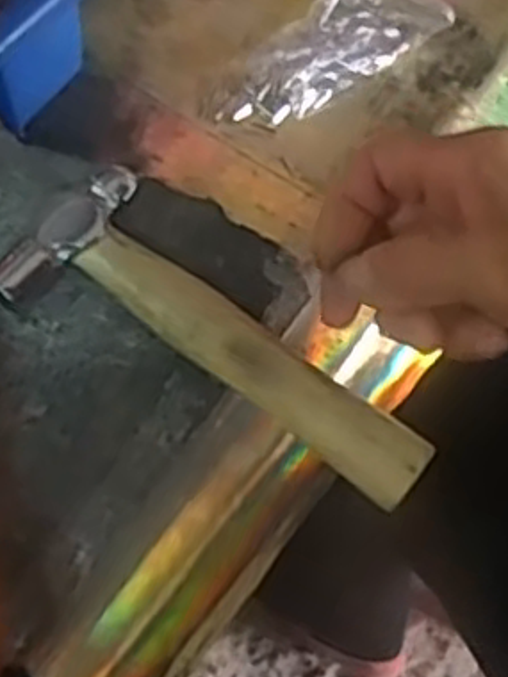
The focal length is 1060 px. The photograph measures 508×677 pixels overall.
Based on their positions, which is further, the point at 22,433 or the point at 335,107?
the point at 335,107

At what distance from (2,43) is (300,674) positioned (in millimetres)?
639

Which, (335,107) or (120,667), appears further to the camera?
(335,107)

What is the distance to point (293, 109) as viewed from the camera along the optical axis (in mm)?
469

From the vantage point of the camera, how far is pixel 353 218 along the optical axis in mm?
339

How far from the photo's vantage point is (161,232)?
14.65 inches

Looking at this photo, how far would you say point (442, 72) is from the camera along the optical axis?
18.67 inches

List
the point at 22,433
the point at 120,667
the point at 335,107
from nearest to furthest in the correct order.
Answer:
the point at 22,433
the point at 120,667
the point at 335,107

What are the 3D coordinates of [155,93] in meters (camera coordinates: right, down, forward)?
(-0.044, -0.110, 0.470)

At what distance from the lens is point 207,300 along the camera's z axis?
34.7 cm

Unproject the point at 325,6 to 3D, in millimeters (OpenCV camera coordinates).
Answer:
(33, -156, 490)

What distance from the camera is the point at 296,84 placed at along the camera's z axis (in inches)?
18.33

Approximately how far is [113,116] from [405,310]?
20.0cm

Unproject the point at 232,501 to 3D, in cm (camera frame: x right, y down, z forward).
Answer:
(-0.8, 6.1, 40.4)

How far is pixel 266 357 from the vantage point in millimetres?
336

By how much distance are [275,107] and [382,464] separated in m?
0.206

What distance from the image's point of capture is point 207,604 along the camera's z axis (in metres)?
0.404

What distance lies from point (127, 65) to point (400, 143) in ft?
0.637

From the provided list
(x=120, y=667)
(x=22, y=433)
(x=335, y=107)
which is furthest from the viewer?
(x=335, y=107)

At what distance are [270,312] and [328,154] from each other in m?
0.118

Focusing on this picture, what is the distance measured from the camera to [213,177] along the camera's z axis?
1.480 feet

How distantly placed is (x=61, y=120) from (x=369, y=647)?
1.721 feet
